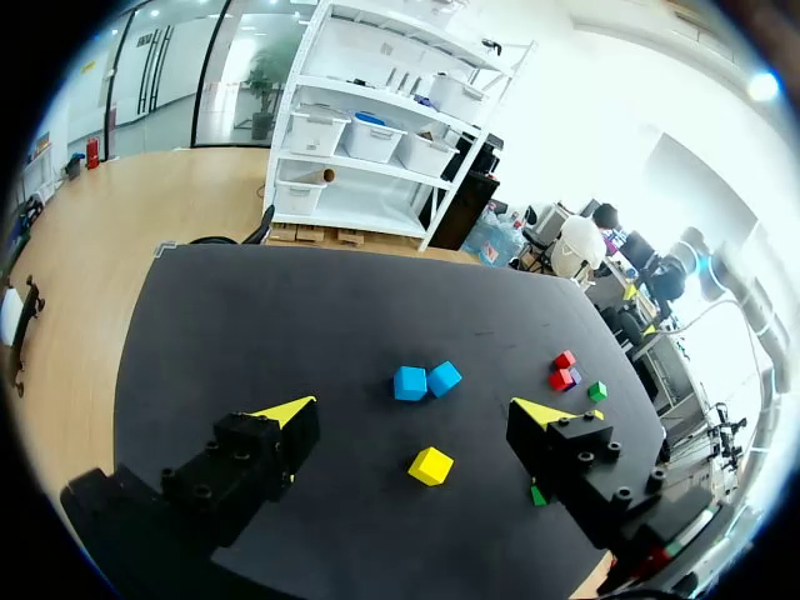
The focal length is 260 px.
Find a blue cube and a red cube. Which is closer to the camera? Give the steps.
Blue cube: at (409, 378), depth ≈ 28.9 cm
Red cube: at (559, 380), depth ≈ 40.7 cm
Comparison: 28.9 < 40.7
Closer: blue cube
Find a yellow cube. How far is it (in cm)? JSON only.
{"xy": [431, 465], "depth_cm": 22.8}
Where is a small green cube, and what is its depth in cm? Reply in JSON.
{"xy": [598, 393], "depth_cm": 42.8}
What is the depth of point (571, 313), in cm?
66.4
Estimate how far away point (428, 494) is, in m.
0.228
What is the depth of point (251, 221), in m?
1.486
